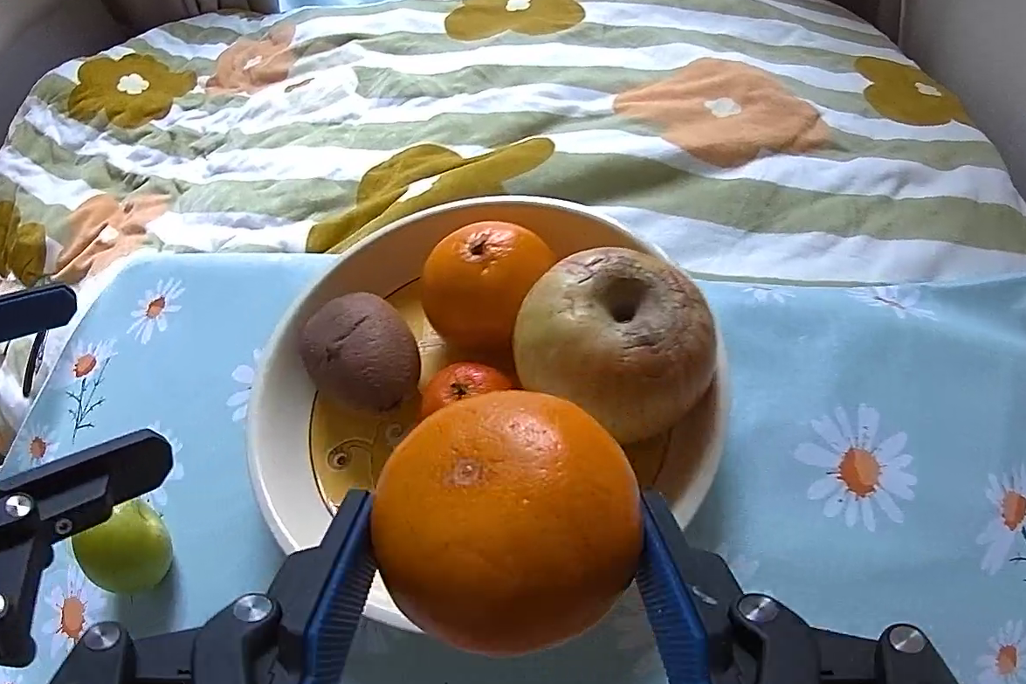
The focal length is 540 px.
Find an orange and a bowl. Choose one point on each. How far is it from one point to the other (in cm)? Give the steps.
Orange: at (506, 507), depth: about 8.9 cm
Bowl: at (312, 448), depth: about 23.0 cm
Gap in the image plane: about 8.7 cm
Depth gap = 23.0 - 8.9 = 14.1 cm
Total distance = sqrt(gap in the image plane^2 + depth gap^2) = sqrt(8.7^2 + 14.1^2) = 16.6 cm
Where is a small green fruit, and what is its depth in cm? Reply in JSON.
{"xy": [122, 555], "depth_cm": 18.4}
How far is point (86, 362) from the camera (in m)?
0.306
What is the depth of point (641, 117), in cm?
60.7
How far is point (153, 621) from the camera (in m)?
0.203
